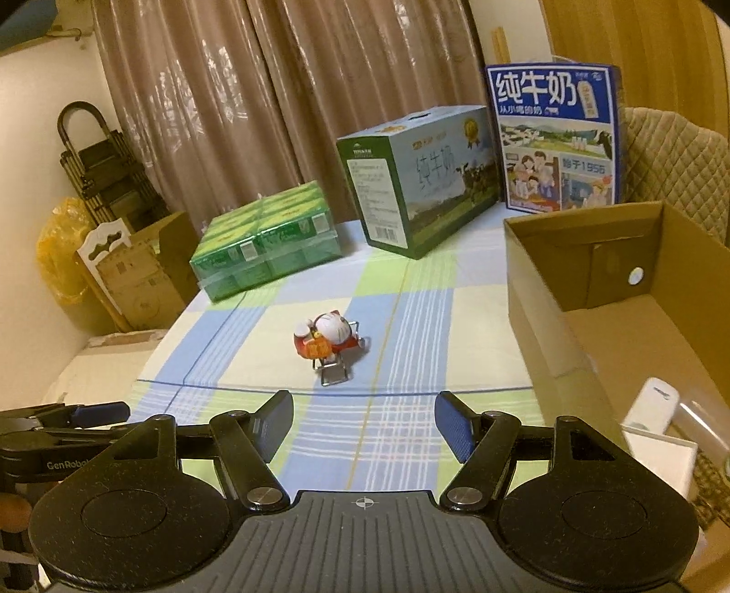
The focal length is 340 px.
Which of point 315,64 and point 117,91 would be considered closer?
point 315,64

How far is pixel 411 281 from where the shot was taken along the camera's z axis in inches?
19.48

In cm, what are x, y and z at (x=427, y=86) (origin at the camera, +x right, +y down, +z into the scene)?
(25.5, -91.4, 112.9)

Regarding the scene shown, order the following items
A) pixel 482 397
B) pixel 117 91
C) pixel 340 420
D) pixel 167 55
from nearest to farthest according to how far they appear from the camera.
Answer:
pixel 482 397, pixel 340 420, pixel 167 55, pixel 117 91

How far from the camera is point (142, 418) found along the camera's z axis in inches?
16.01

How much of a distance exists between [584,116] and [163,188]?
6.724ft

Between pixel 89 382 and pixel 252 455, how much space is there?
1.476 metres

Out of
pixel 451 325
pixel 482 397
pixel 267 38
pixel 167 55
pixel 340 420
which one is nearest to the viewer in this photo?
pixel 482 397

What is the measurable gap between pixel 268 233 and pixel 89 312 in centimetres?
137.7

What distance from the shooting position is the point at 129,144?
4.958 ft

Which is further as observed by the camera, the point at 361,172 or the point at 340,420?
the point at 361,172

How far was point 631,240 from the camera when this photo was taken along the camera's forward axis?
0.287 m

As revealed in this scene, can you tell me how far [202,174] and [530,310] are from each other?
1793mm

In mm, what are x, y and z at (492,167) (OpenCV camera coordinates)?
(250, -288, 588)

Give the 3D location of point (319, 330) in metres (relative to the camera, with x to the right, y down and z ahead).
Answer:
(-0.048, 0.017, 0.371)

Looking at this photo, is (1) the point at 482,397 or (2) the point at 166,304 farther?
(2) the point at 166,304

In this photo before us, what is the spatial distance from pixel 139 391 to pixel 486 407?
0.506m

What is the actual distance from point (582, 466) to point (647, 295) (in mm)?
418

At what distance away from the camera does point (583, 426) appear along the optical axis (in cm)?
7.5

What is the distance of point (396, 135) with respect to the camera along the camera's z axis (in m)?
0.426

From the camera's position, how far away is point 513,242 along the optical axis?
0.915 feet

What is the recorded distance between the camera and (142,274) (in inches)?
43.21

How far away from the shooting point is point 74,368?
1176 millimetres
